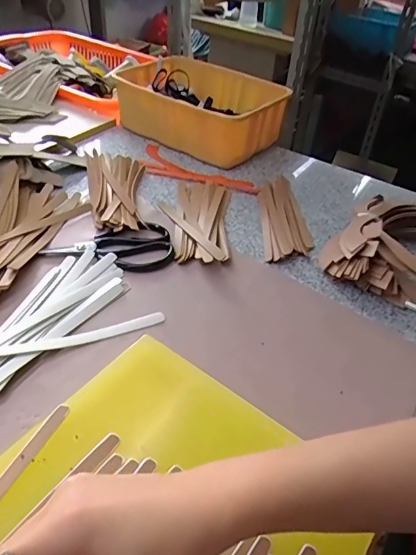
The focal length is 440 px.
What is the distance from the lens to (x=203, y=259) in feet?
1.89

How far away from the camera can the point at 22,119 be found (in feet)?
2.75

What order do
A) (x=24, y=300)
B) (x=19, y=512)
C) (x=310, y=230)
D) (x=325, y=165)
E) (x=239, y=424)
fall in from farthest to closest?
(x=325, y=165), (x=310, y=230), (x=24, y=300), (x=239, y=424), (x=19, y=512)

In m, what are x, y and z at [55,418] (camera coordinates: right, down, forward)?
(-0.134, 0.124, 0.387)

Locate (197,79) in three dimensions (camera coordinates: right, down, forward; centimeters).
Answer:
(-2.3, -42.0, 93.6)

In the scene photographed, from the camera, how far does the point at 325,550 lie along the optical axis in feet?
1.07

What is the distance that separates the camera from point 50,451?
36.4cm

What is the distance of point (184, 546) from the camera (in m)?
0.23

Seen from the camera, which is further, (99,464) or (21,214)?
(21,214)

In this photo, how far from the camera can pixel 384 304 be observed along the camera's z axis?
560mm

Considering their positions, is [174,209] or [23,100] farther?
[23,100]

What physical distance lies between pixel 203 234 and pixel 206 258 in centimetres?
6.4

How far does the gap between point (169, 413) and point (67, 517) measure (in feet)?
0.59

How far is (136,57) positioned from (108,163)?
54.2cm

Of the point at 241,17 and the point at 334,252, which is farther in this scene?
the point at 241,17

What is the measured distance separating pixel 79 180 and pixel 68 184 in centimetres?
2.0

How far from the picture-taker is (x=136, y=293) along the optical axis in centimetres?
54.0

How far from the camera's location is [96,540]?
21.9cm

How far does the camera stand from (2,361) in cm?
43.2

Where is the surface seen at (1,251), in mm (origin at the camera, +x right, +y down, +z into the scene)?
(-258, -32, 551)

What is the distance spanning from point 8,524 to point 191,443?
151mm

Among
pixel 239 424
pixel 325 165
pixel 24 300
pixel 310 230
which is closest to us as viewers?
pixel 239 424

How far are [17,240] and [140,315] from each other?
0.664 feet
